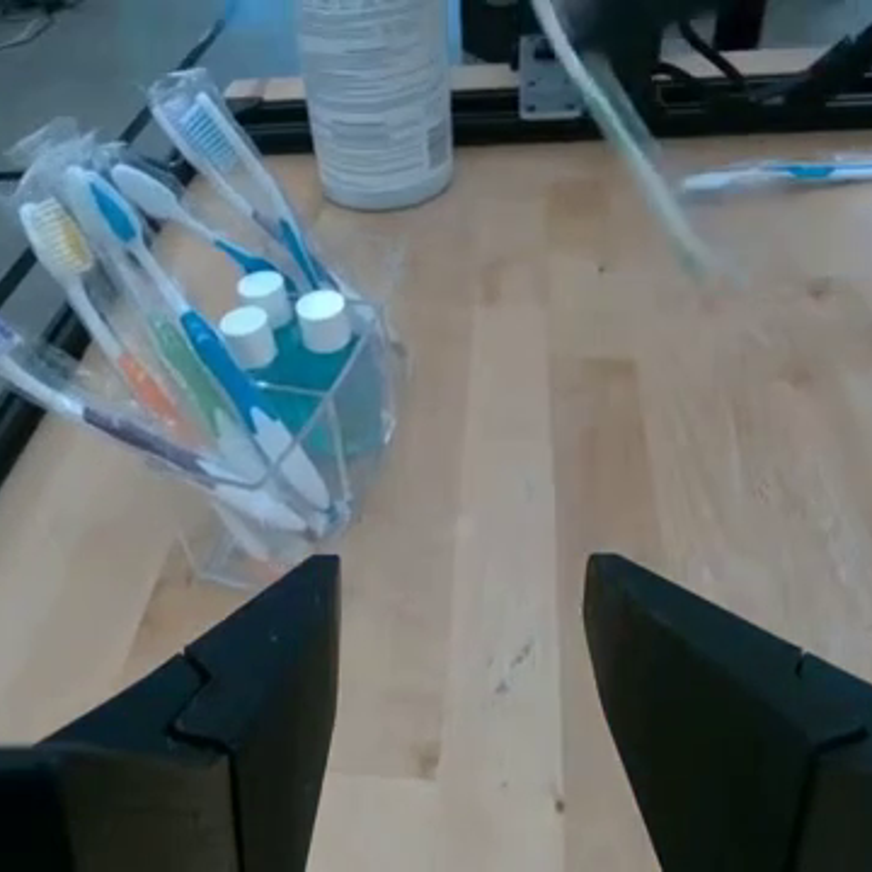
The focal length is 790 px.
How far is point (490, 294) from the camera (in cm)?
51.1
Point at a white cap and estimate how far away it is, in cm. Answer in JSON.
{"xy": [323, 303], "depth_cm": 35.6}
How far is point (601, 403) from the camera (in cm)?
42.8
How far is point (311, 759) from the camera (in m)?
0.09
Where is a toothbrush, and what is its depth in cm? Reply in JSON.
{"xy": [279, 449], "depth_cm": 34.1}
